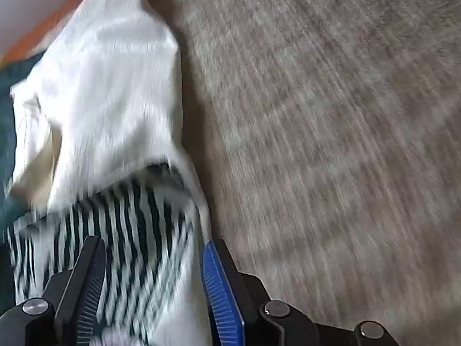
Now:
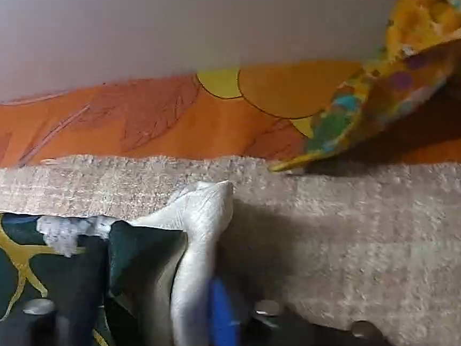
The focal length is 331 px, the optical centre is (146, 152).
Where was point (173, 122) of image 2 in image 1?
out of view
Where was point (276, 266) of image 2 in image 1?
out of view
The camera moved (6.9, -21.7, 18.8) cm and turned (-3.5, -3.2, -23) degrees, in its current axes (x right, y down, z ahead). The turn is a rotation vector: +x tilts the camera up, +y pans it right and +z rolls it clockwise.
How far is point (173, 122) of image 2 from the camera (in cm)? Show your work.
Same point in image 1: out of view, so can't triangulate
Estimated depth ≈ 17.9 cm
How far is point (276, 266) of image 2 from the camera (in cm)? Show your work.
Same point in image 1: out of view, so can't triangulate
Estimated depth ≈ 10.6 cm
